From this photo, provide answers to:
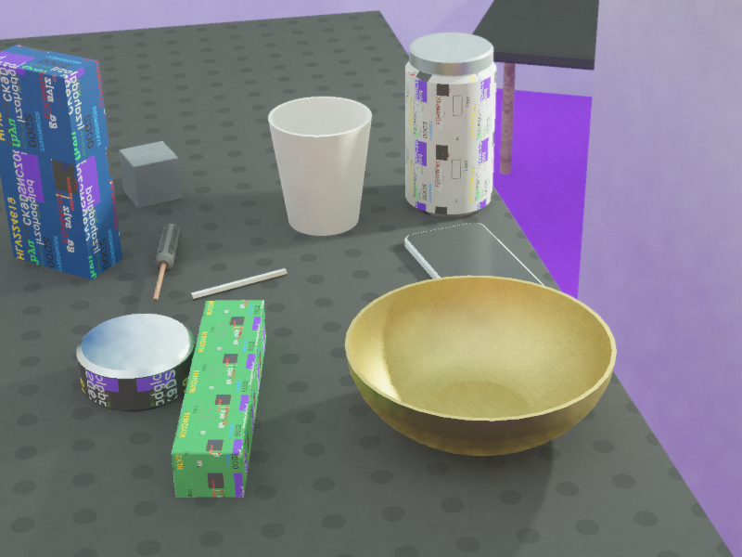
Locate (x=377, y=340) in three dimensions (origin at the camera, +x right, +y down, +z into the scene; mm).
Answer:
(5, 44, 958)

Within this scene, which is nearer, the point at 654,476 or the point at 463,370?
the point at 654,476

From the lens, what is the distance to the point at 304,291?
109.3 cm

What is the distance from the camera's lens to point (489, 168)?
1.198 metres

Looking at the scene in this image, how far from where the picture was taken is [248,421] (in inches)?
35.08

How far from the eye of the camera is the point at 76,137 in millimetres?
1054

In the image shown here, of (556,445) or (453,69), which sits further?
(453,69)

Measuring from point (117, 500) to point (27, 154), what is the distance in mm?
350

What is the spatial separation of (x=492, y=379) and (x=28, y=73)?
1.416 ft

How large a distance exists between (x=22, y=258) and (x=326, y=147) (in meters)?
0.279

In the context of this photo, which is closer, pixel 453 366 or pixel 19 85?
pixel 453 366

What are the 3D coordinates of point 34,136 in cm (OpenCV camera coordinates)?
(-27.0, -11.4, 107.0)

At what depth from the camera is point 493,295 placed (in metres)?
0.988

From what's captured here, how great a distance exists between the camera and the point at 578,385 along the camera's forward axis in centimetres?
93.1

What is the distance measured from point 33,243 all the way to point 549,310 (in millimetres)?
447

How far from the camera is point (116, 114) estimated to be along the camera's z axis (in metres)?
1.427

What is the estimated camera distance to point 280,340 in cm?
102.8

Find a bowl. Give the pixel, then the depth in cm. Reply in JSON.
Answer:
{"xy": [479, 362], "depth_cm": 98.1}
